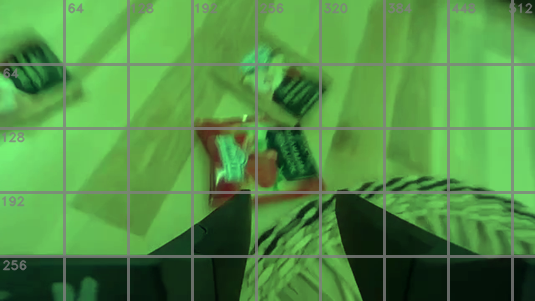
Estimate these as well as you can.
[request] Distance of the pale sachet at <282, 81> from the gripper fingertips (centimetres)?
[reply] Approx. 13.1 cm
